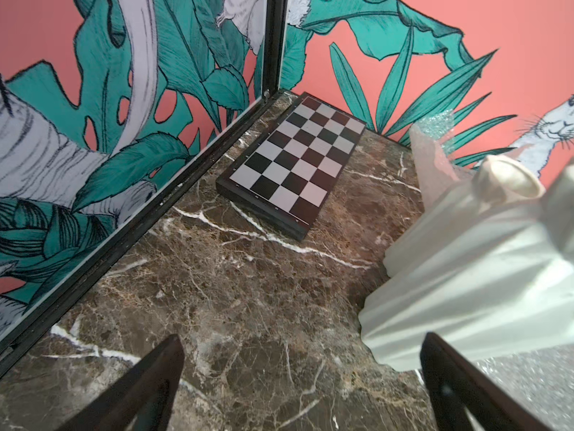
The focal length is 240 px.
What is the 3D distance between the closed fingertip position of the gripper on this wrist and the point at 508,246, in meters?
0.122

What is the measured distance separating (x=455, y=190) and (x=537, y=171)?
39.1 cm

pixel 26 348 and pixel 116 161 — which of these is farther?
pixel 116 161

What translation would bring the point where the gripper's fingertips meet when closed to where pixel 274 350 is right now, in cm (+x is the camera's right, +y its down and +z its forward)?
(-1.8, 8.9, 17.0)

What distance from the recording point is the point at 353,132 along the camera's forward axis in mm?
444

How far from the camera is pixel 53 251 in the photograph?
0.288 m

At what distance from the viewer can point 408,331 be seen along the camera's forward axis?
20.3 cm

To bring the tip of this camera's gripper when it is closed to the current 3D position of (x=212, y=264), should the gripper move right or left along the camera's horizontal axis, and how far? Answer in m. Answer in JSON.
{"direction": "left", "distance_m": 0.097}

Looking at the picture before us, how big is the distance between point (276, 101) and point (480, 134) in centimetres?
41.0

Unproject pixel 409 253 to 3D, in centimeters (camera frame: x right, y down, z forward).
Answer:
(15.0, 4.3, 28.7)

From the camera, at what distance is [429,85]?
0.427 meters

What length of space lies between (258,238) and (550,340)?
27.9 centimetres

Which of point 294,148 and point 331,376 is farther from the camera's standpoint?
point 294,148

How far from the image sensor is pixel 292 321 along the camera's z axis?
283 mm

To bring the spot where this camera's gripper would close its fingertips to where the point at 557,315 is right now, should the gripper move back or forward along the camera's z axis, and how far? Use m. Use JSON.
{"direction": "forward", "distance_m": 0.018}

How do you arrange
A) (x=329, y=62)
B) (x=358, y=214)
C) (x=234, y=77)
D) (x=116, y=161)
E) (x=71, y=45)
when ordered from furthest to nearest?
1. (x=329, y=62)
2. (x=234, y=77)
3. (x=358, y=214)
4. (x=116, y=161)
5. (x=71, y=45)

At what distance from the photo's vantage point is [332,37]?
17.69 inches

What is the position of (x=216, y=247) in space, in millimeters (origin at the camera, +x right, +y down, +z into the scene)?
(-89, 38, 318)

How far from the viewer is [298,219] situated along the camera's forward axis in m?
0.325

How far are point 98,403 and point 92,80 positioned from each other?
27.5 cm

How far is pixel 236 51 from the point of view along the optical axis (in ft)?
1.376

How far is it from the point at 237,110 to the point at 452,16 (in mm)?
402

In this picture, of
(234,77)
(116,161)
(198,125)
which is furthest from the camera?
(234,77)

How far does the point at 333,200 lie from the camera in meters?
0.388

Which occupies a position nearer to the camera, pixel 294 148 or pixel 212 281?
pixel 212 281

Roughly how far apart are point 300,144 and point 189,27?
208 millimetres

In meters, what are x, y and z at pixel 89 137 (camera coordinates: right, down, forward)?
(-0.206, -0.076, 0.262)
